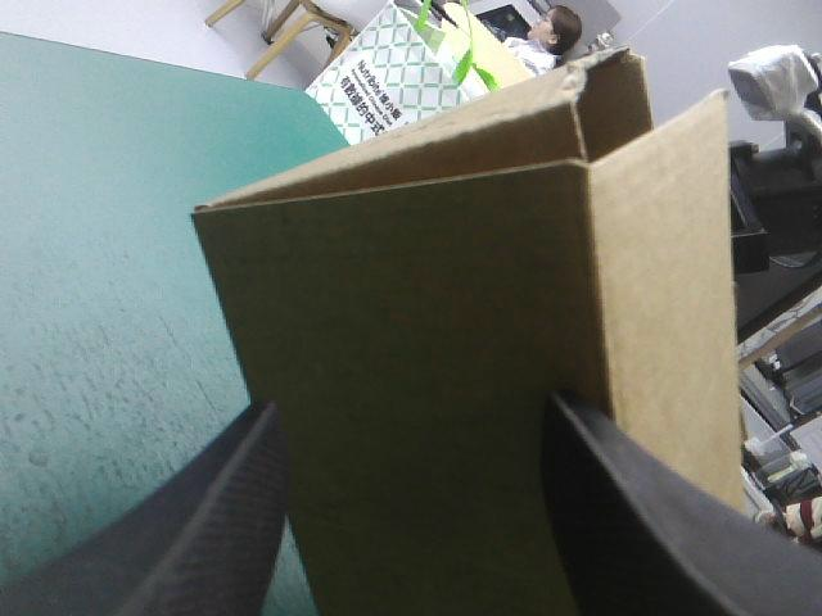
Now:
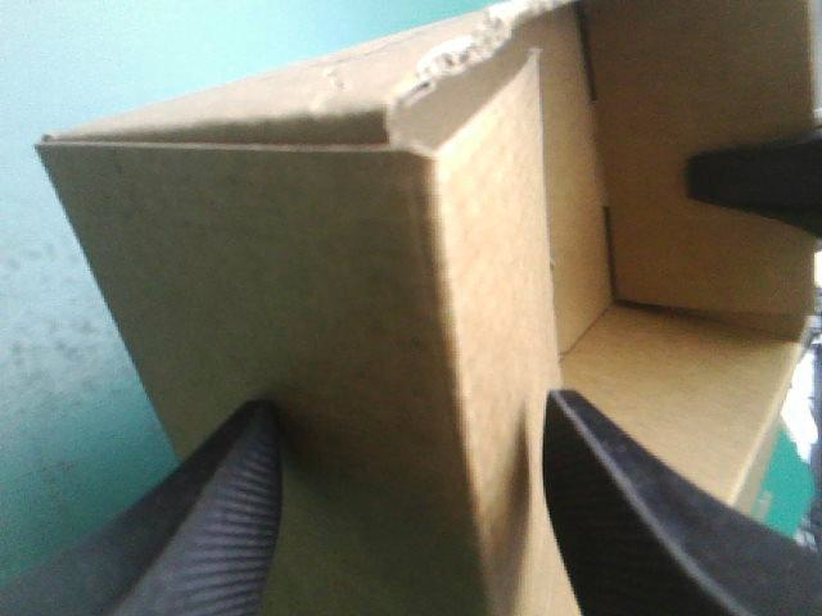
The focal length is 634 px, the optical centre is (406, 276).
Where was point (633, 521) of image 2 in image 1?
on the gripper
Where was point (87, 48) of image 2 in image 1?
out of view
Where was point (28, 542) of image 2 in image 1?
out of view
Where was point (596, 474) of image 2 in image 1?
on the gripper
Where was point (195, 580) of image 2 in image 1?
on the gripper
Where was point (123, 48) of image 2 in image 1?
out of view
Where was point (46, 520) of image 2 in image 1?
out of view
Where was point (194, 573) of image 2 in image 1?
on the gripper
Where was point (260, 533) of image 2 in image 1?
on the gripper
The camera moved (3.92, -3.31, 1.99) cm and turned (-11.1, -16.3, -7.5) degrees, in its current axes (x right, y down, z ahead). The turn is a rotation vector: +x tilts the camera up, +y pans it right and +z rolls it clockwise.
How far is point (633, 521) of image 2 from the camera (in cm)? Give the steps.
Same point in image 1: it moves with the camera, so can't triangulate
Depth ≈ 7.8 cm
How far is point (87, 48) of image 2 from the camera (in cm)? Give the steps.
Same point in image 1: out of view, so can't triangulate
Depth ≈ 41.3 cm
